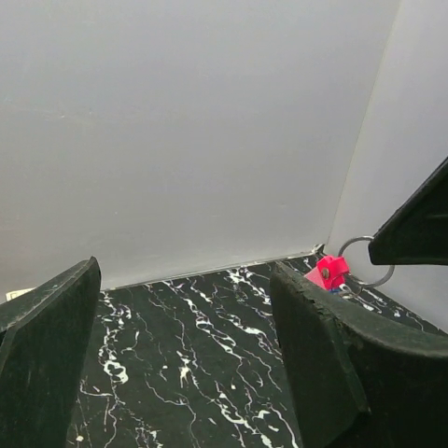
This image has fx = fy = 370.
Input: distance left right from fingers to the tag located at (329, 271)? No need to be exact.
Output: 86 mm right, more or less.
Input: What is the projected distance from the fingertips to the tag located at (329, 271) along the approach direction? No need to be exact.
Output: Close to 39 mm.
